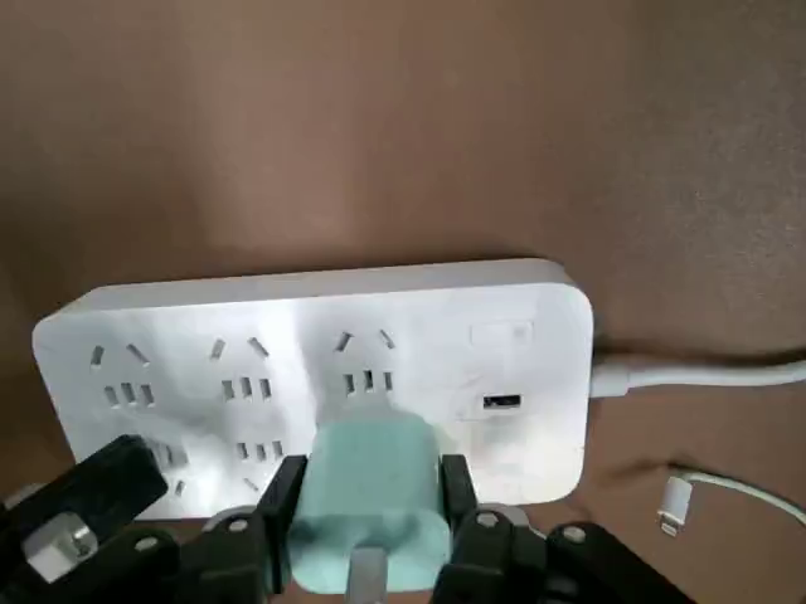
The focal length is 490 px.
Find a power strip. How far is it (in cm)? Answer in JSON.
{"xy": [315, 364], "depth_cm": 15.8}
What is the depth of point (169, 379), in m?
0.161
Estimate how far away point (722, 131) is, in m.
0.159
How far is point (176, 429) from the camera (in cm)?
16.8
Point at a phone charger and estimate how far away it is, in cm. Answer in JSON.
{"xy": [368, 501], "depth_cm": 12.5}
